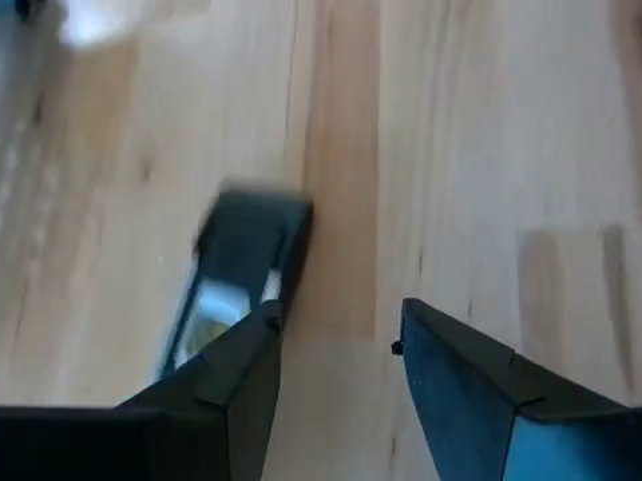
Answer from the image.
Q: I want to know how far the table located at (519, 159) is from the camera. Give it in millimeters. No need to be exact. Leave out the unit.
A: 142
Q: For this photo, is point (601, 155) or point (3, 75) closer to the camera?
A: point (601, 155)
Q: how far away is the dark level located at (234, 273) from the camera in this shot
Give it in millimeters. No need to be exact. Leave out the unit.
A: 151
Q: Which is closer: point (372, 421), point (10, 183)?
A: point (372, 421)
Q: What depth does the camera see point (634, 382) at? Give it in millimeters. No need to be exact. Leave out the unit.
A: 116
Q: Which sits in front relative to the camera, point (451, 291) or point (91, 43)?
A: point (451, 291)
Q: Kindly provide the distance between point (3, 75) and the dark level located at (234, 273). Give it in millimeters. No need to be exact. Leave out the unit.
A: 243
